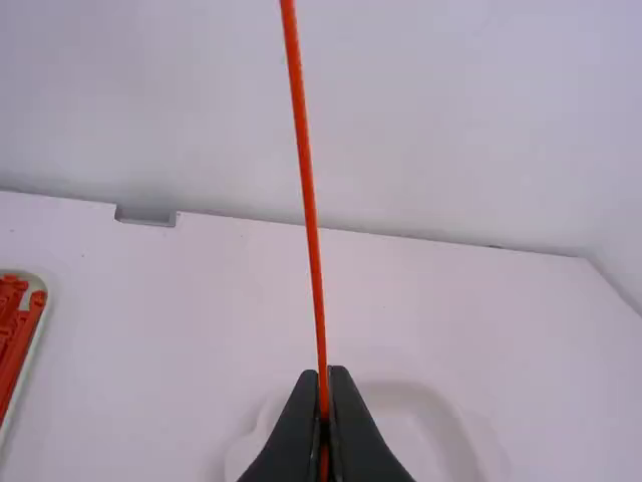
> please estimate depth for the shallow white tray at (401, 397)
0.366 m
> For this image, determine the depth of pixel (304, 253).
0.502 m
> How far is the small grey bracket at (145, 215) from me, looking through this camera?
0.464 m
> When you look at this photo, can you tell me which of the two, pixel (121, 463) or pixel (184, 178), is positioned farther away from the camera that took it?
pixel (184, 178)
